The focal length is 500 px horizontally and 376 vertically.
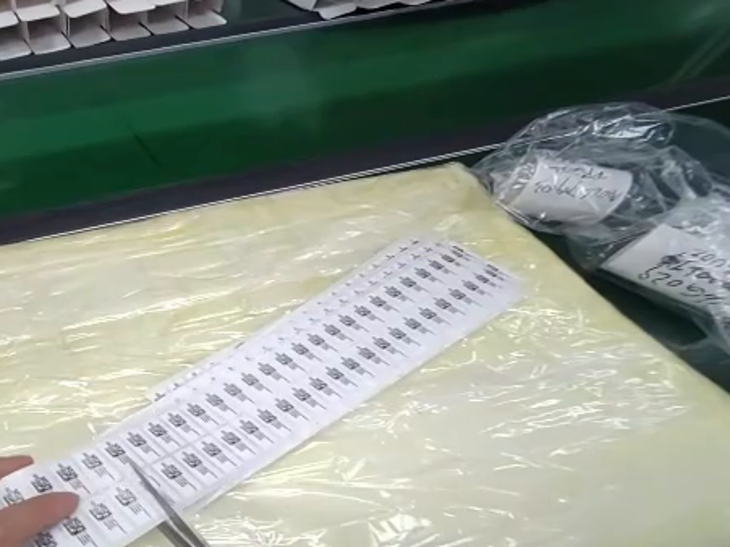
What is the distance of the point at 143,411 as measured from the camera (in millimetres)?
246

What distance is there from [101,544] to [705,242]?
0.441m

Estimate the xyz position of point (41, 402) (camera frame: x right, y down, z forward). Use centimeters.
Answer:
(-17.4, 9.6, 24.0)

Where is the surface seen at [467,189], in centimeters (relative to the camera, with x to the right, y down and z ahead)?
(6.8, -8.4, 48.3)

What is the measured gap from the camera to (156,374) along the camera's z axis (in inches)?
10.87

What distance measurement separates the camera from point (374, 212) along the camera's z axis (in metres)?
0.430

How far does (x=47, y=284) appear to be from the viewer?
0.967ft

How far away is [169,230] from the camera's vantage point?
363 millimetres

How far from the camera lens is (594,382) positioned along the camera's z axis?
0.370 meters

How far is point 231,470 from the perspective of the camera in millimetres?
234

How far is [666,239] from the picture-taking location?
454 mm

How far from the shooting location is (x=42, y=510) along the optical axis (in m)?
0.152

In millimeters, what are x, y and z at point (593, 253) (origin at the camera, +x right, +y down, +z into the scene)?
(151, -15, 488)
